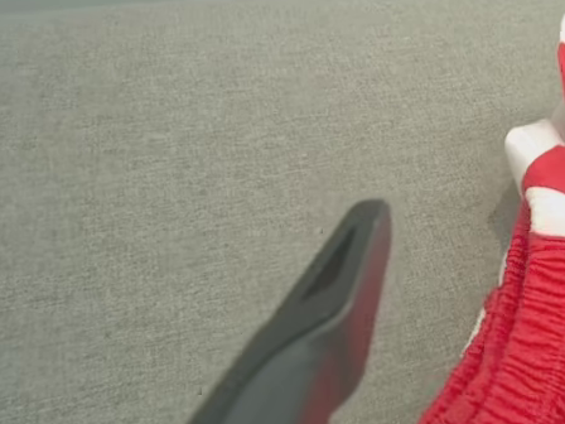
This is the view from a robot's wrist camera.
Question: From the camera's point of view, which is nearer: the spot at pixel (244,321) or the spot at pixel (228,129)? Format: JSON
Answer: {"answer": "spot at pixel (244,321)"}

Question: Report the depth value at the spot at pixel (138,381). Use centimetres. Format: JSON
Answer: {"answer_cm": 23.8}

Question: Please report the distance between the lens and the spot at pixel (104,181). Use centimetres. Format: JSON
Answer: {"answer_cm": 29.8}

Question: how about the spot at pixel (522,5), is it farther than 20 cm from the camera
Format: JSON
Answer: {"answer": true}

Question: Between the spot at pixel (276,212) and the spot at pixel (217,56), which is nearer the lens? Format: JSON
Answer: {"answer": "spot at pixel (276,212)"}

